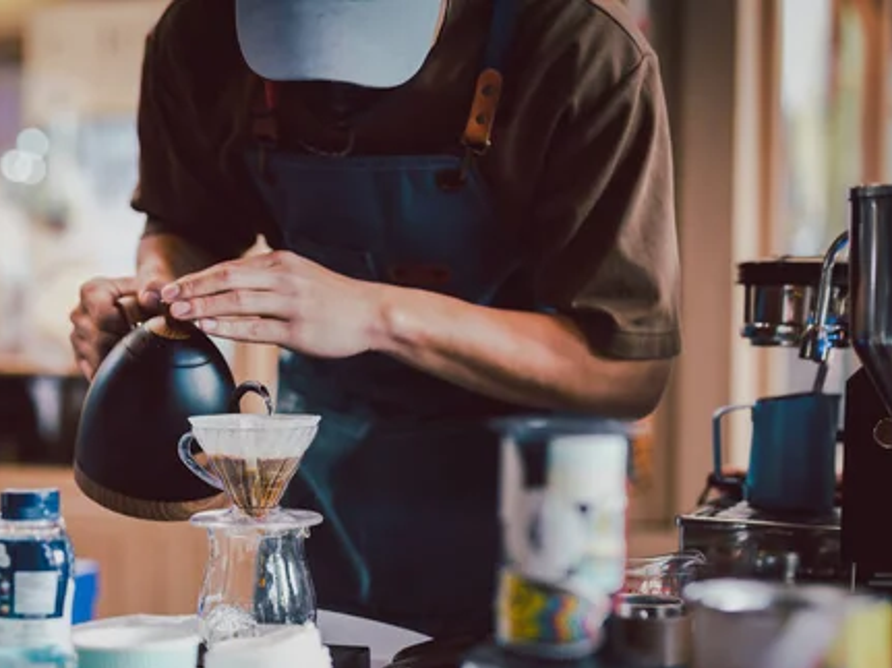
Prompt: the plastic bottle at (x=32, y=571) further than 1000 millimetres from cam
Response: yes

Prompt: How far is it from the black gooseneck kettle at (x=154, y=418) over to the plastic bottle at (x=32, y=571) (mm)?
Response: That's roughly 274 millimetres.

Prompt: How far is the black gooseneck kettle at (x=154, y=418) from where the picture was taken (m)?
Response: Estimated at 1.89 metres.

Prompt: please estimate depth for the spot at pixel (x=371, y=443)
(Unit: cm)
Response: Close to 232 centimetres.

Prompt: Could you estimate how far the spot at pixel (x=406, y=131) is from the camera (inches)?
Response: Estimated at 87 inches.

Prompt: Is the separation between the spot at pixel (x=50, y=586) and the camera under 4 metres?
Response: yes

